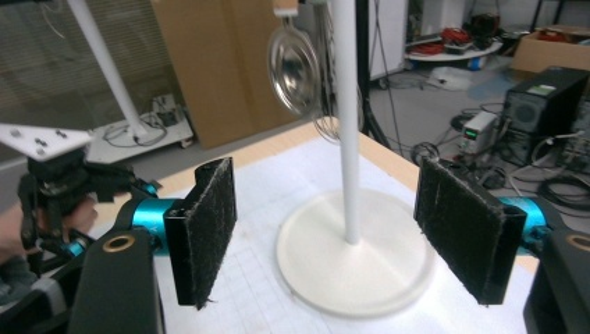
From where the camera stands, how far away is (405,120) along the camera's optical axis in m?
1.955

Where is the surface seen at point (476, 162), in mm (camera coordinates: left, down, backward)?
(-883, -19, -1466)

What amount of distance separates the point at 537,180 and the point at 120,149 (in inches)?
90.39

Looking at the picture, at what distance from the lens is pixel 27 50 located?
1.946 m

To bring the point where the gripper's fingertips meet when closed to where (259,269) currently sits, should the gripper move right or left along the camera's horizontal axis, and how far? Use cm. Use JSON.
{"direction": "left", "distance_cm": 5.6}

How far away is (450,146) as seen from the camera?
1.654m

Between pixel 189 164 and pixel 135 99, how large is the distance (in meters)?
0.871

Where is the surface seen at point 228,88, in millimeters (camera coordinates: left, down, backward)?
(400, -469, -1826)

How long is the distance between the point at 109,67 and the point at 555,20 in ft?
10.604

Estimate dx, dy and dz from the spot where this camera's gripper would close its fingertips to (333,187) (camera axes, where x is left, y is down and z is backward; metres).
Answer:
(-0.056, 0.030, -0.406)

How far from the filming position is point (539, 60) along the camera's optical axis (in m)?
2.010

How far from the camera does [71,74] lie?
2098 millimetres

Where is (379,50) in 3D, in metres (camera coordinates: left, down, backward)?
(-0.645, -0.887, -2.321)

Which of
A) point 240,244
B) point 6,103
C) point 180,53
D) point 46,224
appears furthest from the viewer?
point 6,103

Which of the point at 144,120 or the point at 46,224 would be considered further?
the point at 144,120

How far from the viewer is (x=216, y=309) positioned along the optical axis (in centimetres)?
36.2

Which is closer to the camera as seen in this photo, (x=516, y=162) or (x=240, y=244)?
(x=240, y=244)

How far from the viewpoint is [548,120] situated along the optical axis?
130.2 cm

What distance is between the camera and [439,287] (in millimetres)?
345

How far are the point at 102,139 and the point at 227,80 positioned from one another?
1.037 m

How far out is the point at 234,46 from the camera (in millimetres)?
1718

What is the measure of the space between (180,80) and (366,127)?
41.99 inches

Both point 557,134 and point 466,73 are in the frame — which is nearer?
point 557,134

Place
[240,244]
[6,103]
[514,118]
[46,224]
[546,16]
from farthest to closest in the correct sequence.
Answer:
[546,16]
[6,103]
[514,118]
[240,244]
[46,224]

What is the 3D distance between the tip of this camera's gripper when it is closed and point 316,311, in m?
0.280

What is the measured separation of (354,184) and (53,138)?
326mm

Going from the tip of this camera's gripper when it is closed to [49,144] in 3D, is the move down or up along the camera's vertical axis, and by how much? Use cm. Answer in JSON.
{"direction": "up", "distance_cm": 2.9}
